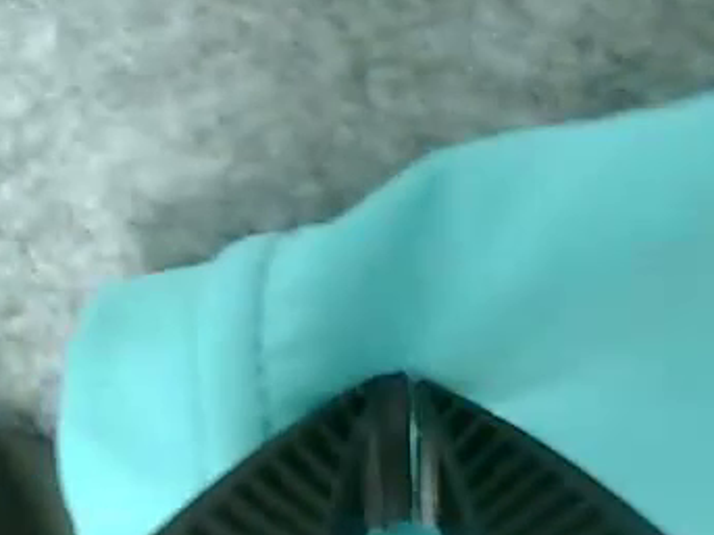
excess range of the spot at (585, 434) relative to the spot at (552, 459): 2.1 cm
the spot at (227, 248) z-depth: 13.7 cm
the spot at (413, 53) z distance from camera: 12.7 cm
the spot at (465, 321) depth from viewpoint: 13.0 cm
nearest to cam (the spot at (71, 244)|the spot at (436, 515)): the spot at (436, 515)
